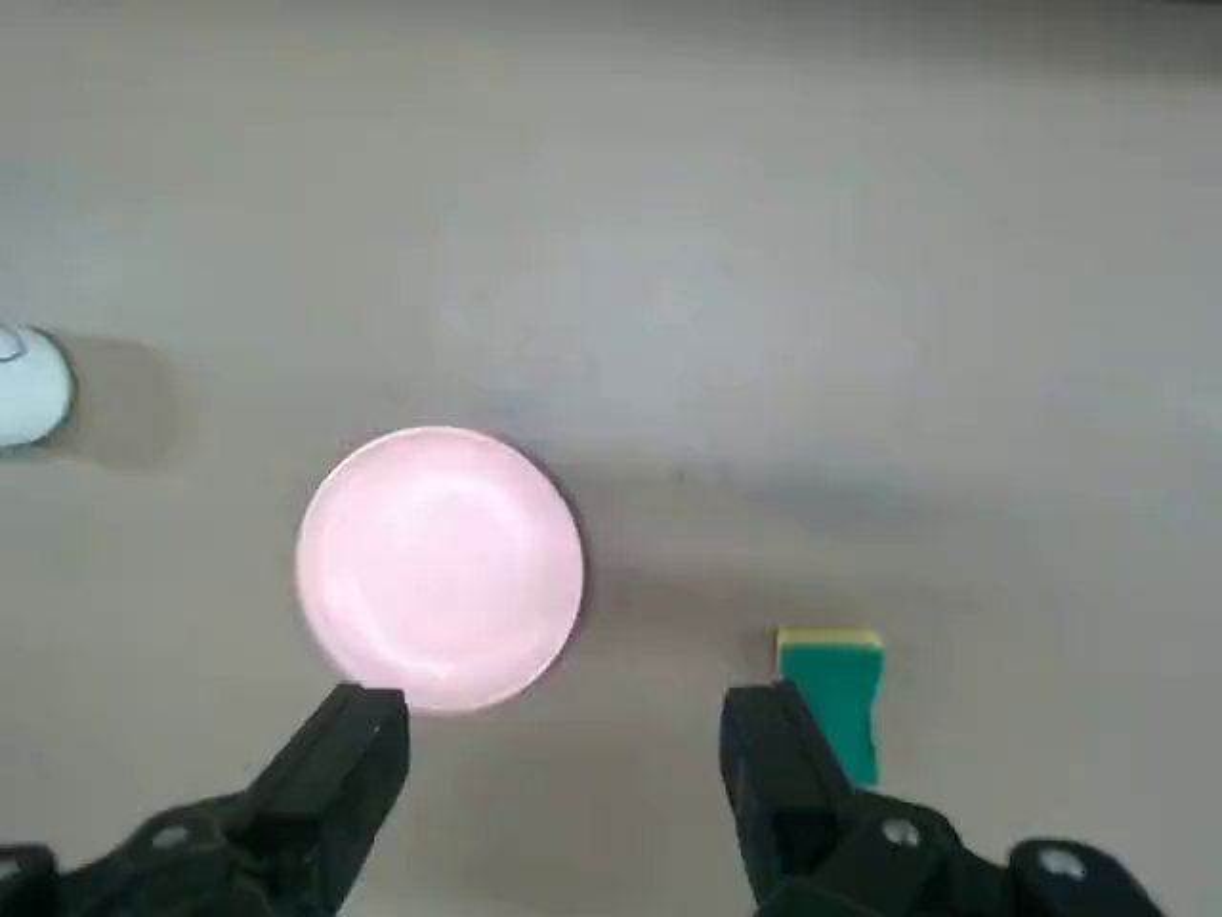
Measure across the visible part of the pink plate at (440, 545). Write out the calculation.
True size ≈ 19.9 cm
Edges: (311, 503), (569, 632)
Size in pixels = √((569 - 311)² + (632 - 503)²) = 288 px
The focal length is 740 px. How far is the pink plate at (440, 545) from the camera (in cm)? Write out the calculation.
Distance from the camera = focal length · true size / size in pixels = 740 · 19.9 / 288 = 51.1 cm
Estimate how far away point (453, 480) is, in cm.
51.5
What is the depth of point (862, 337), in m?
0.49
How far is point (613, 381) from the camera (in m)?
0.50
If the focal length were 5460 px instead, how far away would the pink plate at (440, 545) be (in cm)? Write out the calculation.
Distance from the camera = focal length · true size / size in pixels = 5460 · 19.9 / 288 = 377.3 cm
